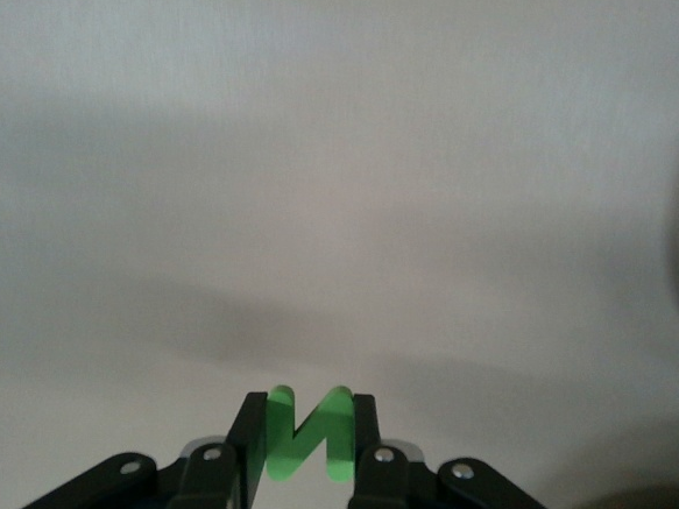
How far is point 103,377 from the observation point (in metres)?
0.242

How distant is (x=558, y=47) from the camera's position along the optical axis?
19.0 cm

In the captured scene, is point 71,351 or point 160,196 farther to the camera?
point 71,351

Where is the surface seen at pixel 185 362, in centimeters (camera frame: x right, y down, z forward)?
(-8.1, 5.7, 23.7)

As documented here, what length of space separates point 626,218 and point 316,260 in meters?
0.143

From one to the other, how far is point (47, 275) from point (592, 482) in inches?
12.05

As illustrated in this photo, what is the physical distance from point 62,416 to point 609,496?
0.303 metres

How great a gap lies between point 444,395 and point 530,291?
68 millimetres

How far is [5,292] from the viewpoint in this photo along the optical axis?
0.769 ft

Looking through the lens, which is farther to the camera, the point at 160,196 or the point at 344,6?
the point at 160,196

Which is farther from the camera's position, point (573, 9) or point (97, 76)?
point (97, 76)

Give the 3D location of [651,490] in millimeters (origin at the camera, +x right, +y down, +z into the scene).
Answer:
(164, 125, 234)

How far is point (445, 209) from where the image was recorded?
20.9 centimetres

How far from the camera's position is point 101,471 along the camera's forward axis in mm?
107

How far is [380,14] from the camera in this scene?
0.630 ft

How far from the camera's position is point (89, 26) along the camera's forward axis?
0.202m

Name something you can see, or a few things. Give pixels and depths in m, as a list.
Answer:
- green N-shaped letter (302, 433): 0.148 m

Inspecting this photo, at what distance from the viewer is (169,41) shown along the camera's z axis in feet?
0.658
